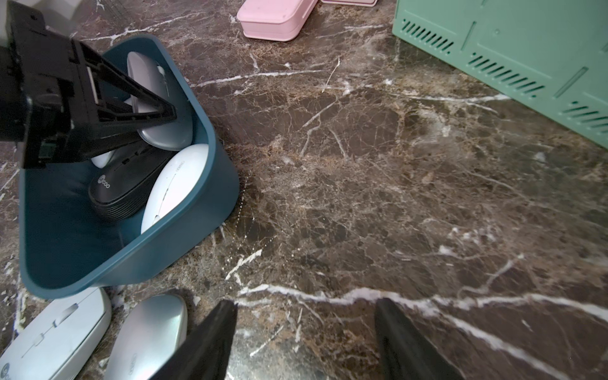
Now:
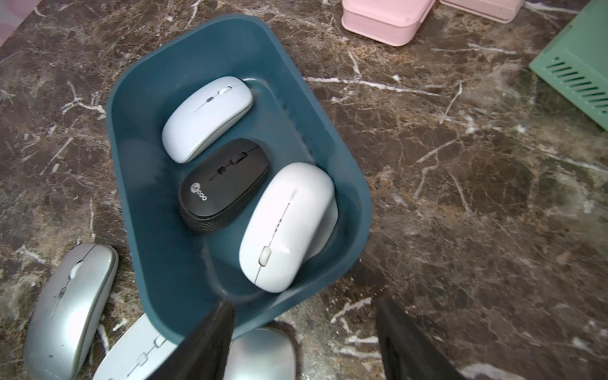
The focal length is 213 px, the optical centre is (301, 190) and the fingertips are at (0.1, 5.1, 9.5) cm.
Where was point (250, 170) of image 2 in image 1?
[153, 159]
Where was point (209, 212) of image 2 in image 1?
[113, 198]
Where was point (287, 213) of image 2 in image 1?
[173, 181]
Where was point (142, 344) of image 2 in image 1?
[42, 327]
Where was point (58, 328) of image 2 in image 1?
out of view
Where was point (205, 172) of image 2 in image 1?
[112, 165]
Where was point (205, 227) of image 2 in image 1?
[112, 212]
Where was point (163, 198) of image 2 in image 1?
[81, 203]
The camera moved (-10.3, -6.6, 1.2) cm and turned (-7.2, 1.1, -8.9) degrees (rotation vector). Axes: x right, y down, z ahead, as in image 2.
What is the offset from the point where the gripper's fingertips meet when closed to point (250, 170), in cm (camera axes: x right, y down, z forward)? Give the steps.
In image 1: (153, 159)
Lens distortion: small
With the camera's turn undone = (153, 159) rotated by (7.2, -1.1, 8.9) degrees = (151, 106)
Shift in x = 151 − 250 = -99 px
Pixels from centre = 151 − 301 = -150 px
Depth = (focal length × move right − pixels from centre × move ahead) / shift = (213 × (-10.3) − (-150) × 1.2) / (-99) = (-2193.9 − (-180)) / (-99) = -2013.9 / (-99) = 20.3 cm
Right of the camera = (x − centre x) × depth / focal length = (250 − 301) × 20.3 / 213 = -4.9 cm
Down from the camera = (y − centre y) × depth / focal length = (170 − 190) × 20.3 / 213 = -1.9 cm
From the fingertips = (right, down, depth) − fingertips = (-4.9, -1.9, 20.3) − (0.1, 5.1, 9.5) = (-5.0, -7.0, 10.8) cm
Between the fingers? no
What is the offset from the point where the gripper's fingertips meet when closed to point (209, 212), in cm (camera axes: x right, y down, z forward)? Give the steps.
In image 1: (113, 198)
Lens distortion: small
With the camera's turn undone = (113, 198) rotated by (7.2, -1.1, 8.9) degrees = (106, 141)
Shift in x = 106 − 209 = -103 px
Pixels from centre = 106 − 301 = -195 px
Depth = (focal length × move right − pixels from centre × move ahead) / shift = (213 × (-10.3) − (-195) × 1.2) / (-103) = (-2193.9 − (-234)) / (-103) = -1959.9 / (-103) = 19.0 cm
Right of the camera ≈ -8.2 cm
Down from the camera ≈ 1.8 cm
From the fingertips = (right, down, depth) − fingertips = (-8.2, 1.8, 19.0) − (0.1, 5.1, 9.5) = (-8.3, -3.3, 9.5) cm
Between the fingers? no
